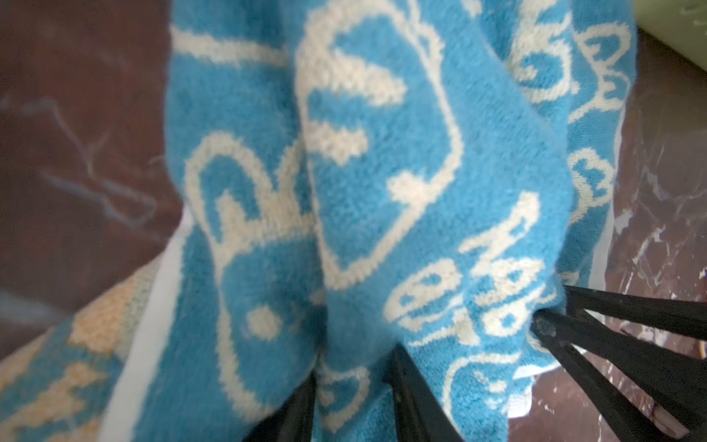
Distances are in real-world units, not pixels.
Question: How far is the spot at pixel (187, 218) to the spot at pixel (598, 84)? Reply in plain English.
Answer: The straight-line distance between the spot at pixel (187, 218) and the spot at pixel (598, 84) is 19 cm.

Question: Give the depth of the spot at pixel (573, 300) relative to the camera. Reply in plain English.
Answer: Measured from the camera, the spot at pixel (573, 300) is 13 cm away.

Question: how far away is the spot at pixel (577, 302) from the camera in this shot
Reply in plain English.
Answer: From the lens, the spot at pixel (577, 302) is about 13 cm away.

Question: how far the spot at pixel (577, 302) from the spot at pixel (88, 146)
Reply in plain English.
Answer: The distance separating the spot at pixel (577, 302) and the spot at pixel (88, 146) is roughly 21 cm.

Question: what depth is the spot at pixel (187, 218) at
Reply in plain English.
Answer: In camera coordinates, the spot at pixel (187, 218) has a depth of 7 cm.

